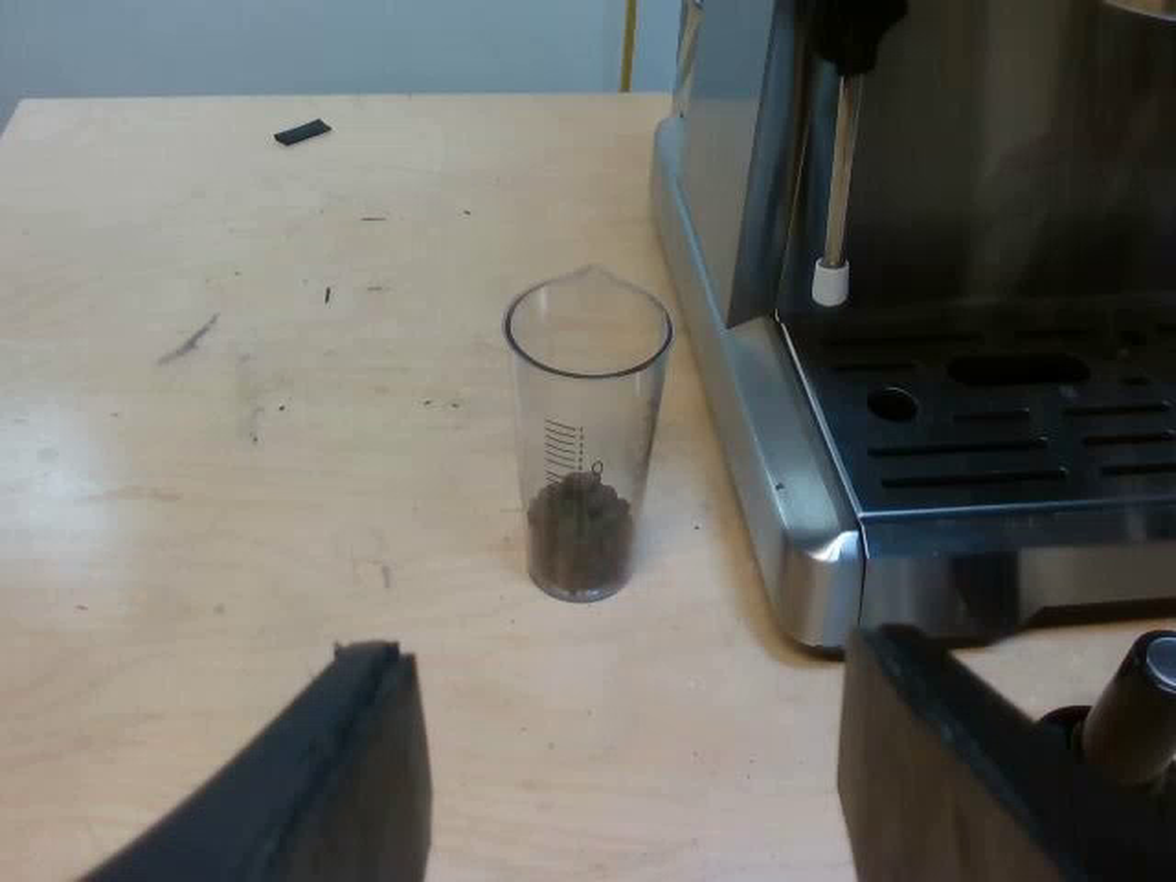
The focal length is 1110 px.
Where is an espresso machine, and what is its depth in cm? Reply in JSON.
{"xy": [763, 423], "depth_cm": 41.1}
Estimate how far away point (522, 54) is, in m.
1.10
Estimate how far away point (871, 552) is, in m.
0.36
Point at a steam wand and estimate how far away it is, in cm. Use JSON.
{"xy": [840, 168], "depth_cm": 37.9}
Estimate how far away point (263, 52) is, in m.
1.06
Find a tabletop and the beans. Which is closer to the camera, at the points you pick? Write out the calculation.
Tabletop: pixel (223, 462), depth ~ 45.5 cm
Beans: pixel (581, 537), depth ~ 38.4 cm
Comparison: 38.4 < 45.5
Closer: beans
